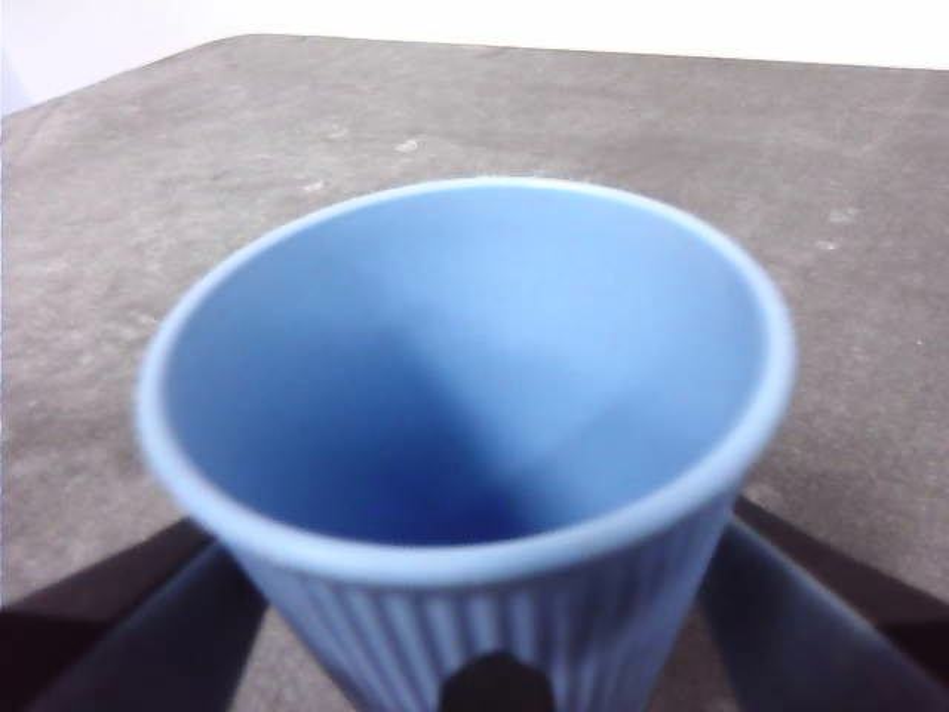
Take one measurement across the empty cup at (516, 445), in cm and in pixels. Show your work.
True size: about 7.1 cm
Opposite edges: (141, 445), (764, 445)
Size in pixels = 764 - 141 = 623 px
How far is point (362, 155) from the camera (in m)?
0.431
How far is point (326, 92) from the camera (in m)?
0.543
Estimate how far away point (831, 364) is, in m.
0.234
